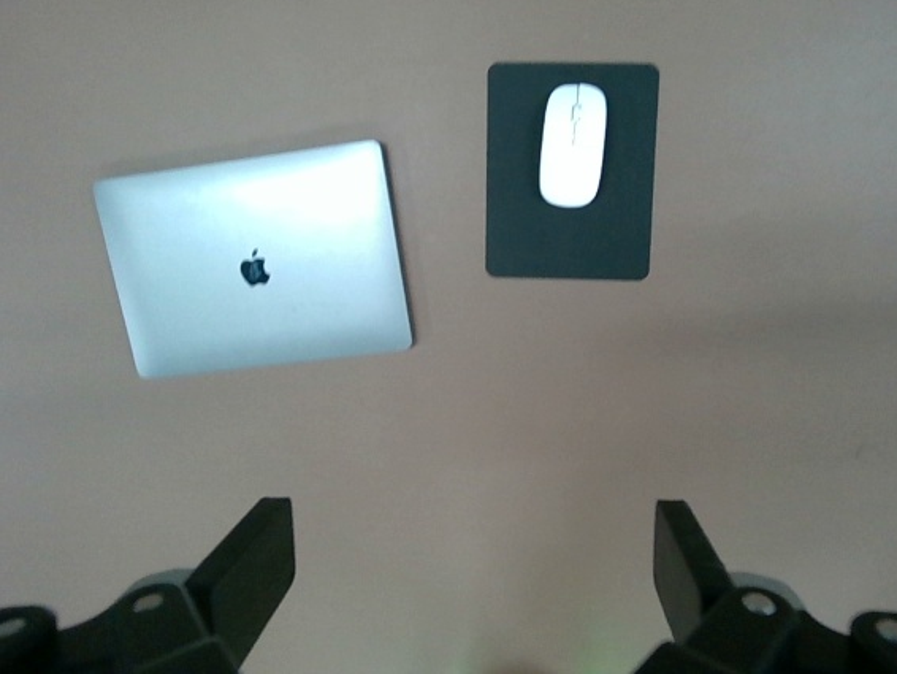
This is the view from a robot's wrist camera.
A curtain is lowered over the photo from its top edge. Which of the mouse or the laptop gets covered first?
[A] the mouse [B] the laptop
Answer:
A
If a robot mixed up left and right and fetched what it thought was the left one of the mouse and the laptop in this image, which would it bring, the laptop or the mouse?
[A] the mouse [B] the laptop
Answer:
A
Sweeping your eyes left to right across the picture, which one do you see second, the laptop or the mouse?
[A] the laptop [B] the mouse
Answer:
B
Trimming the picture strip by strip from its top, does the mouse survive longer than the laptop?
[A] yes [B] no
Answer:
B
